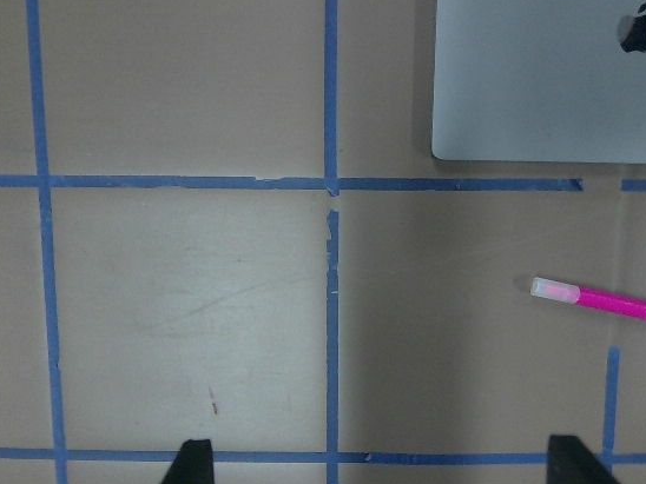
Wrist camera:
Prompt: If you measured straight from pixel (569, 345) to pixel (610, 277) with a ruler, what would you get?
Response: That's roughly 0.071 meters.

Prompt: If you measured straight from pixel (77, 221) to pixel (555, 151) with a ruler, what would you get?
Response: That's roughly 0.418 meters.

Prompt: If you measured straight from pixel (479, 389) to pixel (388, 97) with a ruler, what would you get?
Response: That's roughly 0.275 meters.

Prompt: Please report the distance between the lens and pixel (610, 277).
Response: About 0.482 meters from the camera.

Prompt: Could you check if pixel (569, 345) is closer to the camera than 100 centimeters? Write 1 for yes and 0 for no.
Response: 1

